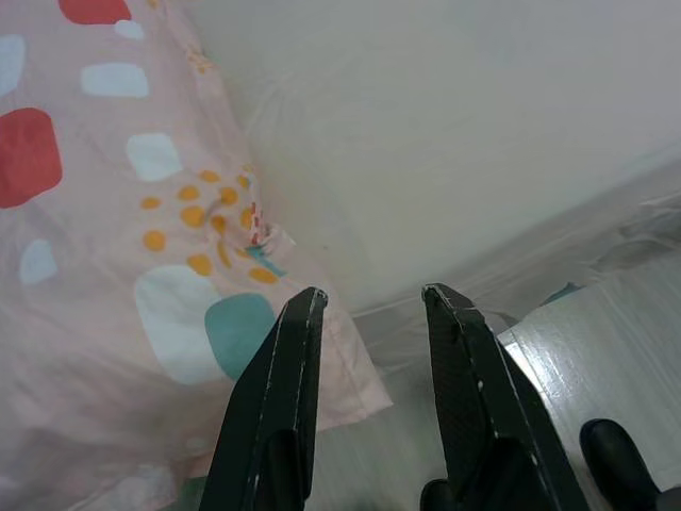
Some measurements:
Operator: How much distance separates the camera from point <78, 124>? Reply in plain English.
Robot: Roughly 10.9 inches.
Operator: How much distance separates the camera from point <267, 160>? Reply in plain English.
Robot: Around 14.8 inches.
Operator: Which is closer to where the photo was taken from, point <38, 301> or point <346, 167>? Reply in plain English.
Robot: Point <38, 301>, it seems.
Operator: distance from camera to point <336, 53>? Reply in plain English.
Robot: Somewhere near 15.7 inches.
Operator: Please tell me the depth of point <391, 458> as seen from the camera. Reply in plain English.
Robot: I'd estimate 27.4 inches.
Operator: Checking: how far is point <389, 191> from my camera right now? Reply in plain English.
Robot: Maybe 13.7 inches.
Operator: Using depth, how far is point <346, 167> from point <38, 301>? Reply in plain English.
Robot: I'd say 9.1 inches.
